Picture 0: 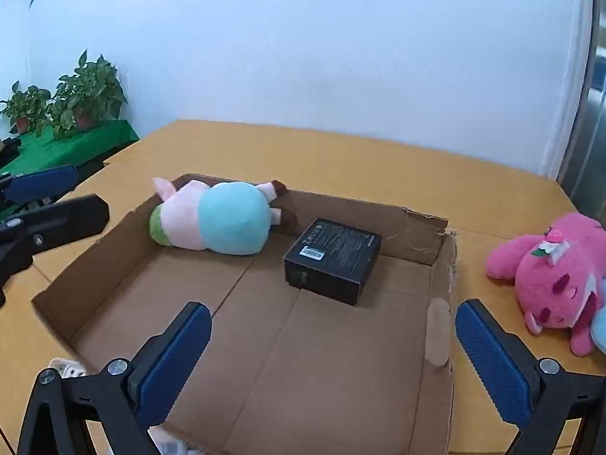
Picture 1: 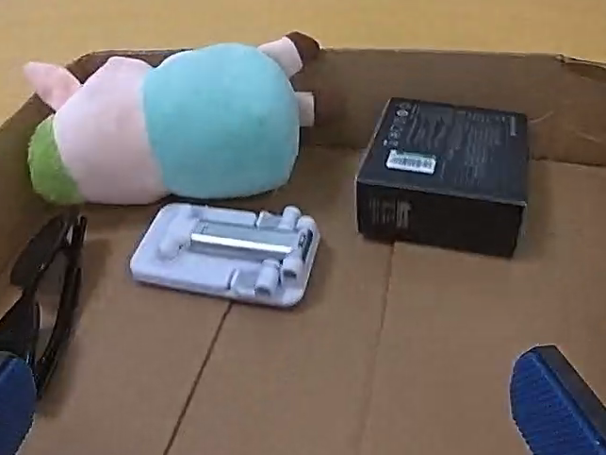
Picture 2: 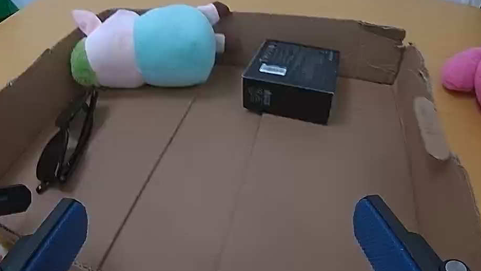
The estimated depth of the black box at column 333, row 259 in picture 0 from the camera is 14 inches.
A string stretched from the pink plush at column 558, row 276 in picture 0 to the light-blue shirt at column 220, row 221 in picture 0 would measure 17 inches.
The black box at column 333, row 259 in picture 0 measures 4 inches across.
